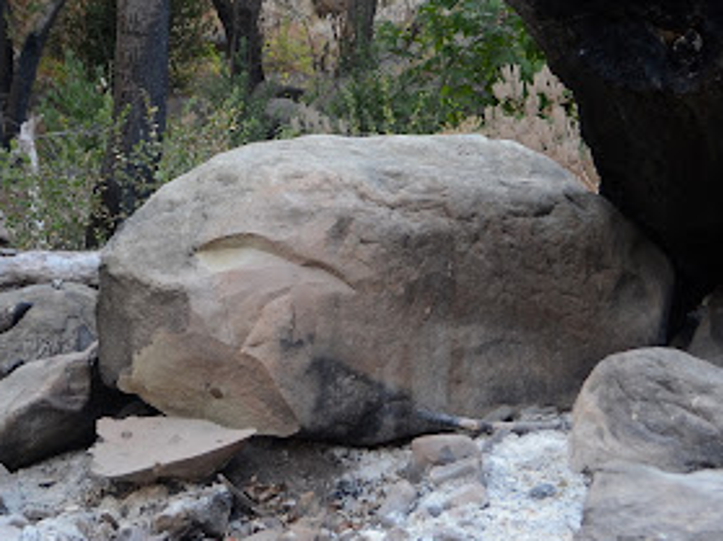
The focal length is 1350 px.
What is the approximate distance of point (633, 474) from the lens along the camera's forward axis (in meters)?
2.90

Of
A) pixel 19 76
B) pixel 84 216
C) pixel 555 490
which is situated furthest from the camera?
pixel 19 76

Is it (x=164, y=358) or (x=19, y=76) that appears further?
(x=19, y=76)

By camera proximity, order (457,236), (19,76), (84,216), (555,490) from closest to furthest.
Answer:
(555,490)
(457,236)
(84,216)
(19,76)

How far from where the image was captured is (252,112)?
11.0 metres

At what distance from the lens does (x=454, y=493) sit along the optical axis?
3415 mm

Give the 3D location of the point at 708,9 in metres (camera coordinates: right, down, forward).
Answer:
(0.94, -0.70, 3.56)

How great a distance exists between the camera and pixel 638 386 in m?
3.38

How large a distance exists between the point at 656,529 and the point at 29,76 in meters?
9.13

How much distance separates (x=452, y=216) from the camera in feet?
13.4

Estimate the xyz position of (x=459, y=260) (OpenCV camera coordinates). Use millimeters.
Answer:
(297, -32, 4054)

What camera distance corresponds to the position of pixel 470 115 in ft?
31.7

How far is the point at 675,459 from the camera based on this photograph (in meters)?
3.21

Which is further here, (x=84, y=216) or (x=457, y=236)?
(x=84, y=216)

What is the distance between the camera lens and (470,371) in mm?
4034

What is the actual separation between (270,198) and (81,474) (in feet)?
3.20

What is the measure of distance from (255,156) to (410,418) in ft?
3.24

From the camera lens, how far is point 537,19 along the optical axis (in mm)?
3756

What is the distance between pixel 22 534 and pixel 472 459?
1.18m

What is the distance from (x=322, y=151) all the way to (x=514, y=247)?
2.30 feet

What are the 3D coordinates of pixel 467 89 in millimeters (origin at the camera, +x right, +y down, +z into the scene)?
(773, -1318, 9711)

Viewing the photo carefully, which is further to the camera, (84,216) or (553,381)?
(84,216)

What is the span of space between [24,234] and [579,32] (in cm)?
390
